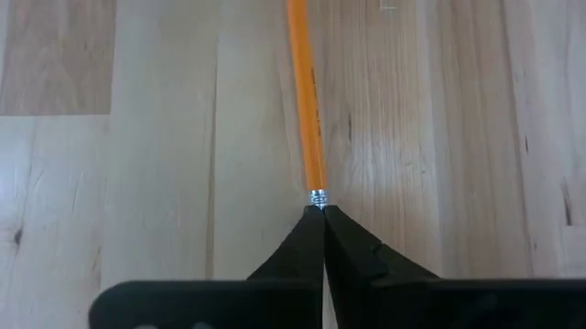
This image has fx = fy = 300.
[INFO] the spot at pixel (x=342, y=14) camera depth: 4.0 inches
[INFO] distance from camera to the spot at pixel (x=157, y=238): 3.8 inches
[INFO] 3D distance between the spot at pixel (x=342, y=14) and the spot at pixel (x=110, y=26): 3.3 inches
[INFO] the spot at pixel (x=332, y=79) distance to camera: 3.9 inches
